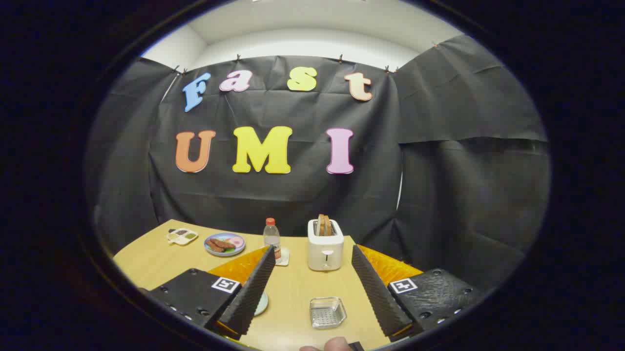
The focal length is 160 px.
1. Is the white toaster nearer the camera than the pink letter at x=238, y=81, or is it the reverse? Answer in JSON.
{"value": "white toaster"}
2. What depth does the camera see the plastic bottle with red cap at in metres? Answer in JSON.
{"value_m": 0.493}
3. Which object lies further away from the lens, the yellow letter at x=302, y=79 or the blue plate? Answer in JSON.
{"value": "yellow letter"}
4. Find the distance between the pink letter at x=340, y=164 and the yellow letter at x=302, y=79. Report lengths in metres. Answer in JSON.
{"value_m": 0.727}
